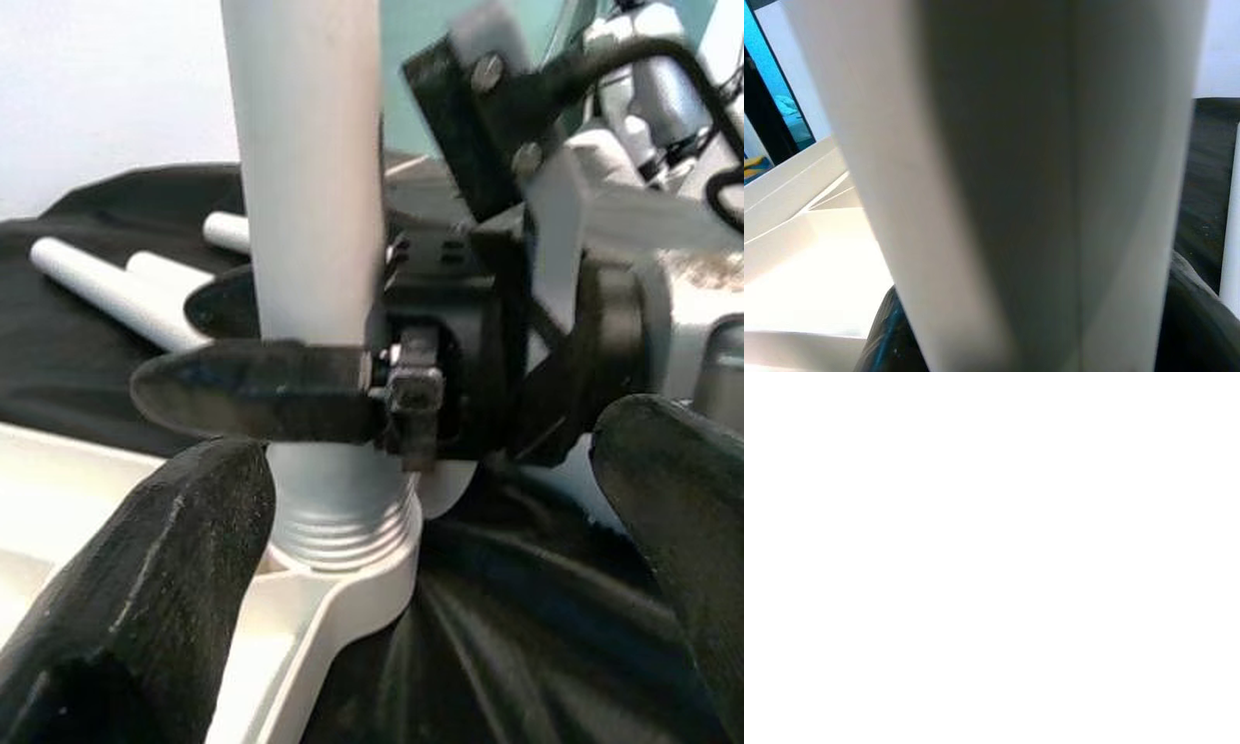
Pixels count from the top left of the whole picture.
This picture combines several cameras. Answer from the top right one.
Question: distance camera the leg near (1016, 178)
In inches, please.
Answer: 1.9 inches

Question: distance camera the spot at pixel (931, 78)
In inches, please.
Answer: 1.8 inches

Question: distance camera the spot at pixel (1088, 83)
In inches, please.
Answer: 1.9 inches

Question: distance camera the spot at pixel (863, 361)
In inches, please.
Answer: 2.5 inches

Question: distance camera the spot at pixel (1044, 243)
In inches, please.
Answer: 2.1 inches

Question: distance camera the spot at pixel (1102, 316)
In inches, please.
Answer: 2.4 inches

